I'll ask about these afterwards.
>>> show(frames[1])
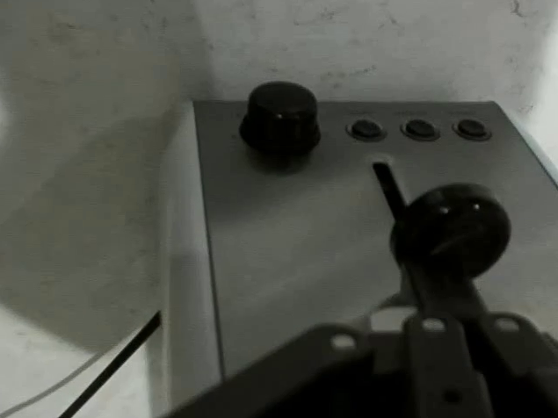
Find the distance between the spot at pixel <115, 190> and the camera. The spot at pixel <115, 190> sits about 309 mm away.
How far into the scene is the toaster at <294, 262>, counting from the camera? It's 200 mm away.
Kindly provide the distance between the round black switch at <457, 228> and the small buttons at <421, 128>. The distance is about 108 mm.
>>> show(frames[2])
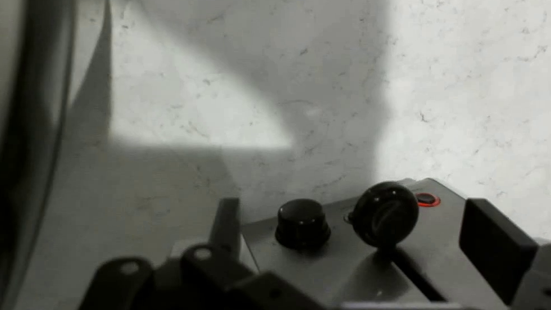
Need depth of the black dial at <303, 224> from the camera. Depth: 210 mm.
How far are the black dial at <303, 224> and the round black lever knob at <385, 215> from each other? Roughly 42 mm in a straight line.
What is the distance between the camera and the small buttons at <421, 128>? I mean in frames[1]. Approximately 258 mm.
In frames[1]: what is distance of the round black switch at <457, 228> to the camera It's 158 mm away.
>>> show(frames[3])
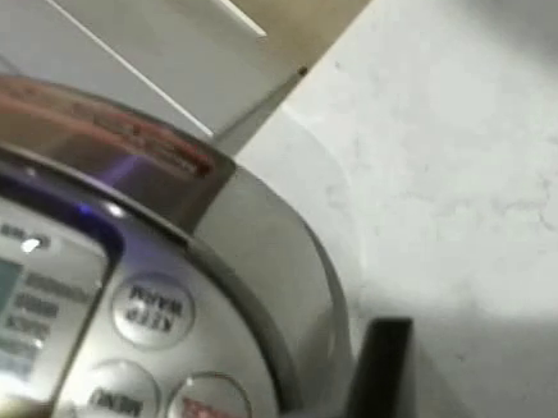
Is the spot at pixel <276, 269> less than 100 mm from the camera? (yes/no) No
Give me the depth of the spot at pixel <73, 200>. The depth is 264 mm.
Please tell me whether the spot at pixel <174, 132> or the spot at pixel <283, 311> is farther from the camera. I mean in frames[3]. The spot at pixel <174, 132> is further.
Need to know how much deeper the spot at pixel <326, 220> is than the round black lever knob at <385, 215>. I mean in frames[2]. The spot at pixel <326, 220> is farther by 39 mm.
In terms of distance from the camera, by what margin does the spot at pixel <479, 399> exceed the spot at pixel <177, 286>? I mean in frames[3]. Roughly 162 mm.
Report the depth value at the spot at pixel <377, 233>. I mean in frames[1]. 213 mm from the camera.
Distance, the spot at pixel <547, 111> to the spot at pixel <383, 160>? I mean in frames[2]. Around 140 mm.
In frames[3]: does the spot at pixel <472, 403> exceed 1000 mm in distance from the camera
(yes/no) No
